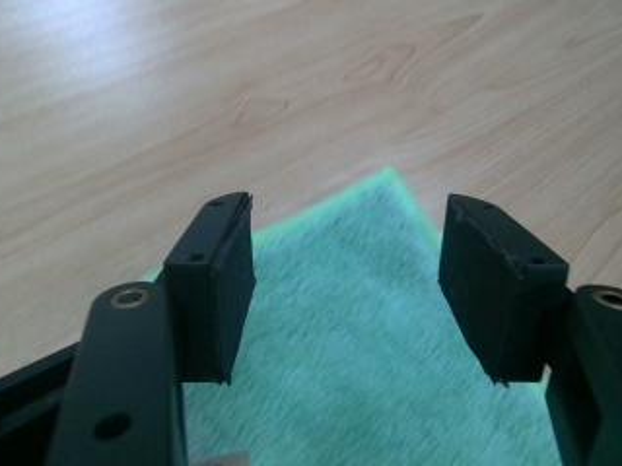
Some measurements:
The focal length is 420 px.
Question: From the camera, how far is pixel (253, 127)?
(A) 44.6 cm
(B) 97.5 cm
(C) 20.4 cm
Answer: C

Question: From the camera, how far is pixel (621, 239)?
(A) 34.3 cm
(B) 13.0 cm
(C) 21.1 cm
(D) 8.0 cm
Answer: C

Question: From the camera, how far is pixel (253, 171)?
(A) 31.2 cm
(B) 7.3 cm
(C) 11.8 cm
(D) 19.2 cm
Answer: D

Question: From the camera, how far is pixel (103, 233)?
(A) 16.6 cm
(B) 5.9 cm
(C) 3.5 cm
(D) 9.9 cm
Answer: A

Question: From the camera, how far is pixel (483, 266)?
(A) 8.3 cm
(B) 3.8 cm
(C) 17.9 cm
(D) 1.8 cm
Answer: A

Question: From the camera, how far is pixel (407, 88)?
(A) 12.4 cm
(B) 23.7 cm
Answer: B

